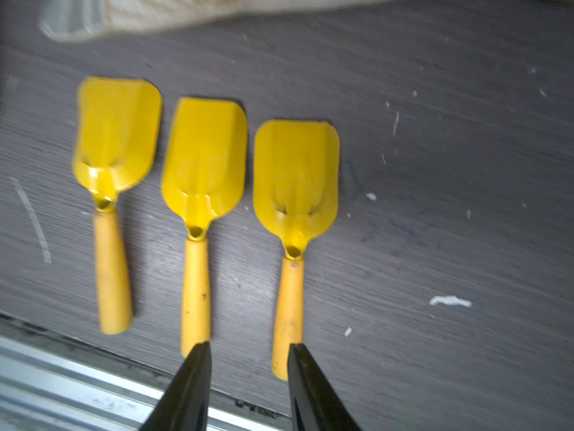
On the horizontal axis of the image, the wooden handle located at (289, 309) is positioned relative to the gripper on the right.
Decreasing the gripper's distance from the yellow shovel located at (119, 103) requires a lateral move to the left.
Toward the wooden handle, the yellow shovel must move in the image in this vertical direction: down.
